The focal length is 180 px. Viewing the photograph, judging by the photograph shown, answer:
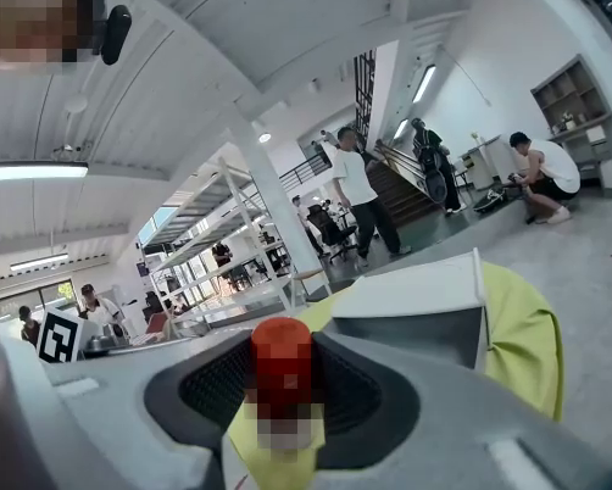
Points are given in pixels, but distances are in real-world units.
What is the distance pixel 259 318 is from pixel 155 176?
2.66m

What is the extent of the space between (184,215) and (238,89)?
1669 mm

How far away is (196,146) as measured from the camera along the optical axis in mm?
2142

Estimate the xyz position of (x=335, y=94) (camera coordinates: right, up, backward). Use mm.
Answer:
(1274, 5768, -5954)

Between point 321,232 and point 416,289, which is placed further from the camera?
point 321,232

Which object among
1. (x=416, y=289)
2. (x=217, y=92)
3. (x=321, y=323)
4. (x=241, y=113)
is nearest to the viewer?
(x=416, y=289)

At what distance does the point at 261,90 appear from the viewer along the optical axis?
5.837ft

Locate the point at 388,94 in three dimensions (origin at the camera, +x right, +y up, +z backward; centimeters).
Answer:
(155.7, 270.5, -269.6)

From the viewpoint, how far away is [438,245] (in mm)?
1721

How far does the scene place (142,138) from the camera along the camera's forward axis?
152.6cm

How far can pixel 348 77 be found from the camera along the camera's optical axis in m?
5.62

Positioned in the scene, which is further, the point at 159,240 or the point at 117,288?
the point at 117,288

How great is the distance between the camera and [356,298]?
326 mm

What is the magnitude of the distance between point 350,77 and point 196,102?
22.765 feet

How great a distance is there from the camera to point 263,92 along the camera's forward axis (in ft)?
5.85

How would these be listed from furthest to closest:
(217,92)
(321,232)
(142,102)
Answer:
(321,232) > (217,92) > (142,102)

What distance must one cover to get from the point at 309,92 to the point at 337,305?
838.3cm

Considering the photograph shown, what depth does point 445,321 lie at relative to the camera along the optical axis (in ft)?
0.63

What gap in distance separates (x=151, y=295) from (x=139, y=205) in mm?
2916

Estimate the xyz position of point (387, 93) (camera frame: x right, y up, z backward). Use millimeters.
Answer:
(1534, 2725, -2688)

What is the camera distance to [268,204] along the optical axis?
200.7 cm

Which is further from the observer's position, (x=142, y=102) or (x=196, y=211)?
(x=196, y=211)

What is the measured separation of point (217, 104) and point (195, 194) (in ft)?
3.97
